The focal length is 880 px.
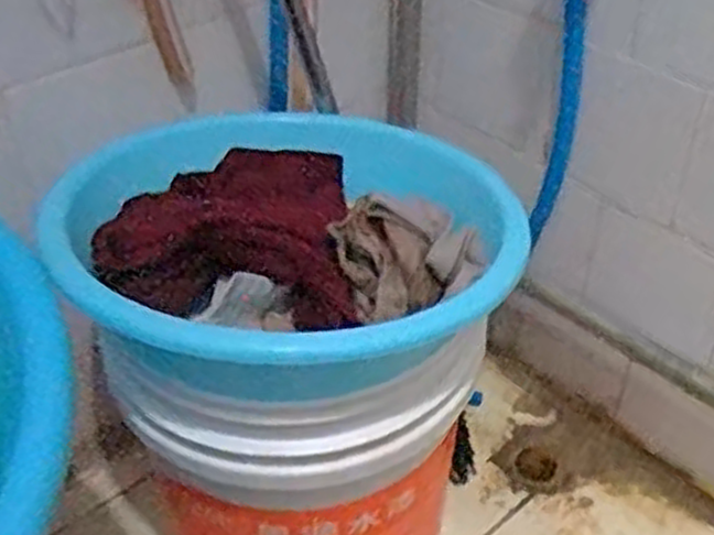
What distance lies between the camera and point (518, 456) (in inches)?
39.47

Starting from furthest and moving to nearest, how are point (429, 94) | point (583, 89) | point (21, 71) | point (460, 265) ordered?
point (429, 94) → point (583, 89) → point (21, 71) → point (460, 265)

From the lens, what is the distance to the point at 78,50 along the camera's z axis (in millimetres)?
762

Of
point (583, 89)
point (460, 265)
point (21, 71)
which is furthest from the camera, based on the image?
point (583, 89)

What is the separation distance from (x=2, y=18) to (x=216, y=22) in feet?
0.589

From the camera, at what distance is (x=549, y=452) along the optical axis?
3.291ft

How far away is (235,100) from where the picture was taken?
2.790 feet

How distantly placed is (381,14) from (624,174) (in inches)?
13.60

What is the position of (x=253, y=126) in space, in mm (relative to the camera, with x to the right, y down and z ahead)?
(-89, -122, 764)

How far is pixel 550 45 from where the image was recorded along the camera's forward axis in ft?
2.725

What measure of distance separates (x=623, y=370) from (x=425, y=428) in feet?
1.340

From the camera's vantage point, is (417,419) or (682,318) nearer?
(417,419)

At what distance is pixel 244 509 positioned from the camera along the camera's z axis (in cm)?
68.0

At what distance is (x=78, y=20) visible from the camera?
0.753 meters

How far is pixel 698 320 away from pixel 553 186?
0.194 metres

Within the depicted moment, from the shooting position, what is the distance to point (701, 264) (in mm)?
801

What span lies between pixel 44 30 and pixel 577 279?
22.08 inches

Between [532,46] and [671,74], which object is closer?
[671,74]

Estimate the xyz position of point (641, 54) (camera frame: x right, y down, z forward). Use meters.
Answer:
(0.243, -0.182, 0.746)

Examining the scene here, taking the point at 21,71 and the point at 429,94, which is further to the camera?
the point at 429,94

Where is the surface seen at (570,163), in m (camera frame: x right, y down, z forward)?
(0.210, -0.102, 0.861)

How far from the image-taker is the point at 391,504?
0.705m
